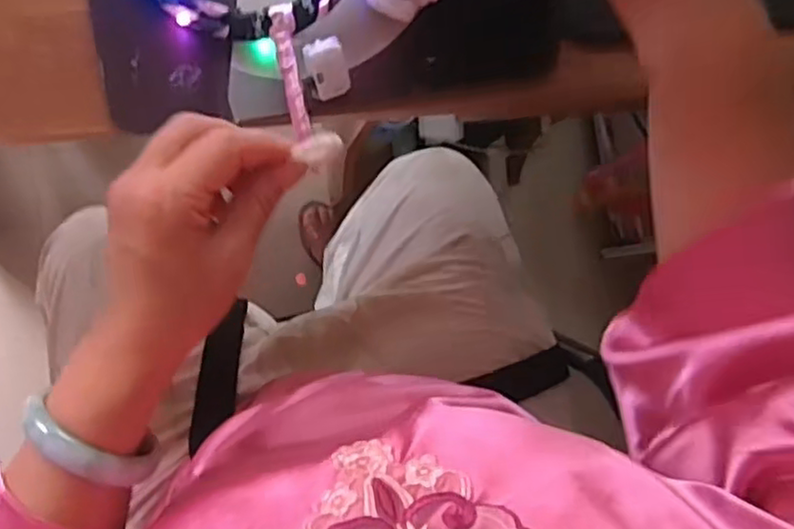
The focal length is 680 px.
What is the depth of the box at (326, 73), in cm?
35.0
